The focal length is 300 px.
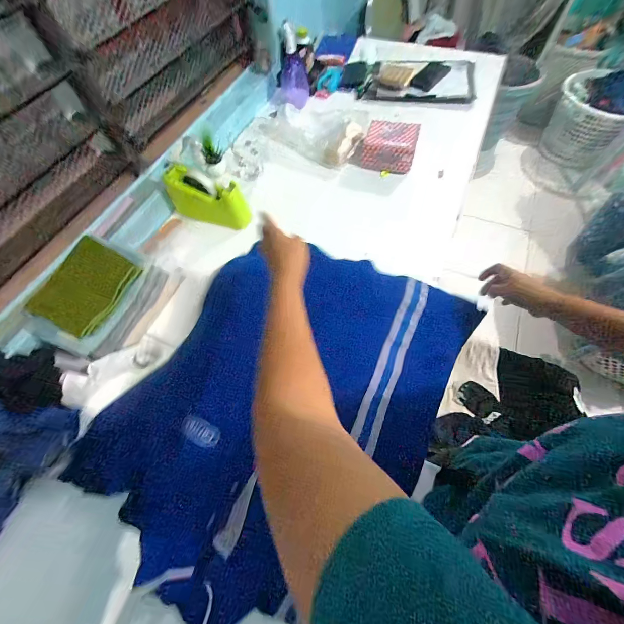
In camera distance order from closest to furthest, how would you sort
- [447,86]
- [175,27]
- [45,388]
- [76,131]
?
1. [45,388]
2. [76,131]
3. [175,27]
4. [447,86]

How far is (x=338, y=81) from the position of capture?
1.00 meters

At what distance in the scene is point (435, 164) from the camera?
1.55 meters

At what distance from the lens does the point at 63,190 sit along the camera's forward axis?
0.67 m

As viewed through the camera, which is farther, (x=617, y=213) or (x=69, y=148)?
(x=617, y=213)

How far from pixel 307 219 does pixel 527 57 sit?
1656mm

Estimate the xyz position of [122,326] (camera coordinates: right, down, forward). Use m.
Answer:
(-0.374, 0.028, 0.584)

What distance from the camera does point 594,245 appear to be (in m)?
1.23

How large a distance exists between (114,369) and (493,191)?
1.96m

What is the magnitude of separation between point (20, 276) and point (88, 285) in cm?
23.5

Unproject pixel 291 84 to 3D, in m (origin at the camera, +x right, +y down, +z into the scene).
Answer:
(-0.064, -0.716, 0.932)

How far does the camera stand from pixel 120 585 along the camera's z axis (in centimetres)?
42.5

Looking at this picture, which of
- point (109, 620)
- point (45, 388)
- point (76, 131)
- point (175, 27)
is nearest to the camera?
point (109, 620)

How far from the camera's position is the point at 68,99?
0.58 metres

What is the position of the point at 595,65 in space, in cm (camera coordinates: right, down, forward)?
(142.4, -124.2, 148.9)

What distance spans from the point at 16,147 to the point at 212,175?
0.39 m

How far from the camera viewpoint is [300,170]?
0.85 metres

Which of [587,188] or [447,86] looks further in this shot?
[587,188]

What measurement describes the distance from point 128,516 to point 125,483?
4.6 cm

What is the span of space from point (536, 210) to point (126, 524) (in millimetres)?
2113

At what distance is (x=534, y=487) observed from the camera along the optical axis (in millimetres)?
223

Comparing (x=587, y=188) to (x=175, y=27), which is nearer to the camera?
(x=175, y=27)

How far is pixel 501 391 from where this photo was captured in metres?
0.83
